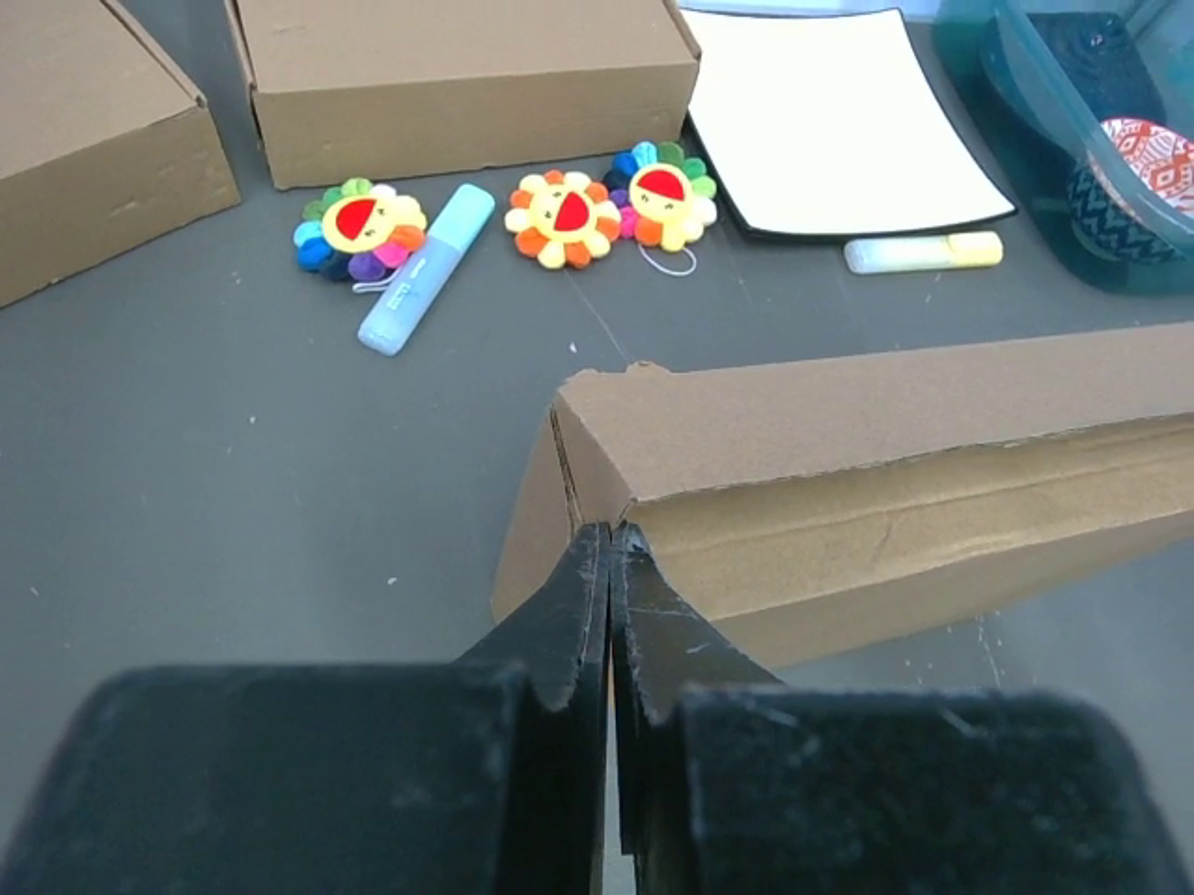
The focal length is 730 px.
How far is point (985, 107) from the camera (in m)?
0.566
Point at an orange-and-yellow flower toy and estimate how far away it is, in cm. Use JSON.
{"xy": [562, 219], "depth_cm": 42.1}
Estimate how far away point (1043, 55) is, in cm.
48.5
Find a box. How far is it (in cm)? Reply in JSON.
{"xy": [400, 88], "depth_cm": 38.6}
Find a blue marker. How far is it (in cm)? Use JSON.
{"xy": [407, 297], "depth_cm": 38.3}
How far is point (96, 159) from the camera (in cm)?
33.3
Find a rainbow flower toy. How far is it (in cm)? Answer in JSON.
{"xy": [359, 234], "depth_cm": 38.9}
